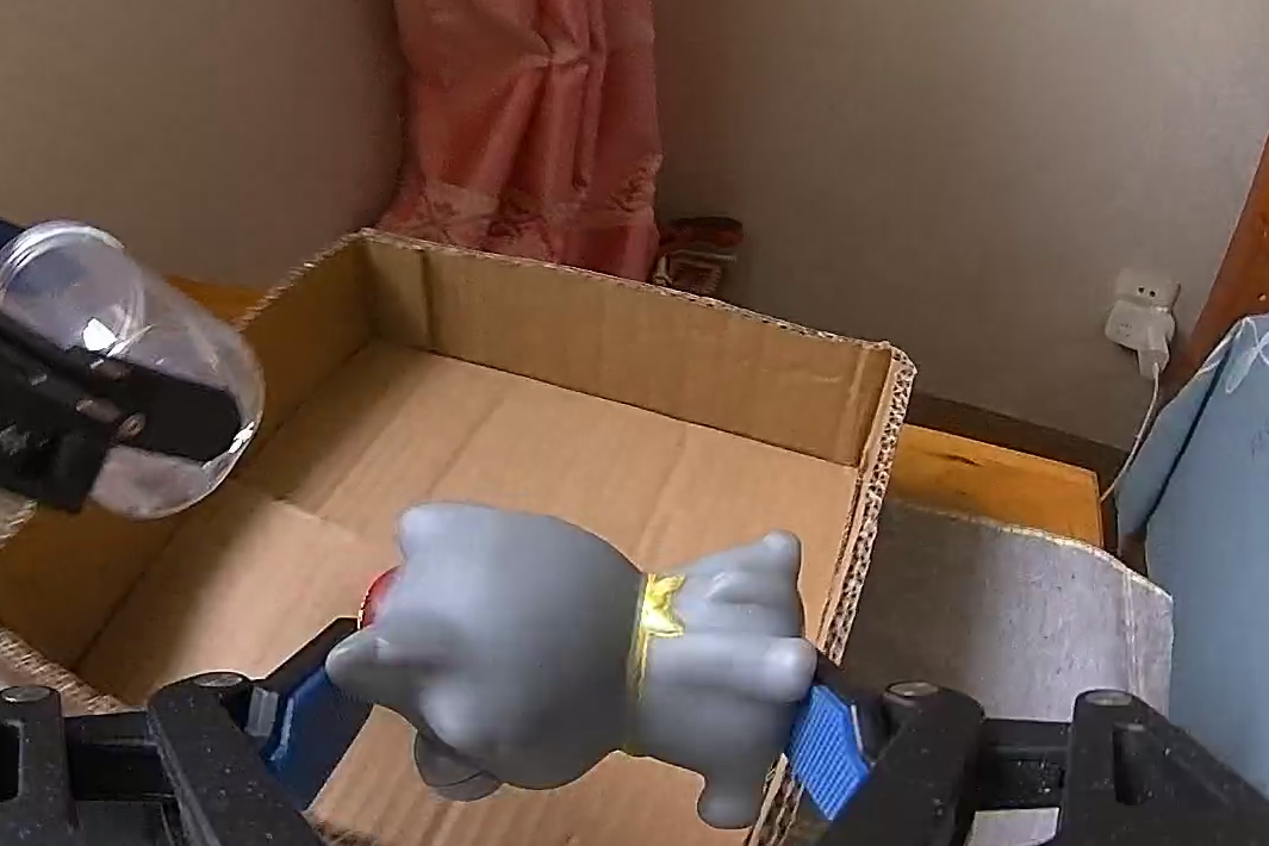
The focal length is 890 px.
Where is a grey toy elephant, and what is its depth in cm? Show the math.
Position in the image: (529, 653)
Opposite edges: (347, 637), (809, 685)
Size in pixels = √((809 - 347)² + (685 - 637)²) = 464 px
Actual size ≈ 6.3 cm
Distance = focal length × actual size / size in pixels = 890 × 6.3 / 464 = 12.1 cm
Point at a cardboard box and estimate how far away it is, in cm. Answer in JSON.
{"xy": [669, 422], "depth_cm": 38.3}
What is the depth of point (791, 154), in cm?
101.4
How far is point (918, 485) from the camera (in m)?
0.37
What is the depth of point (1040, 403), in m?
1.10
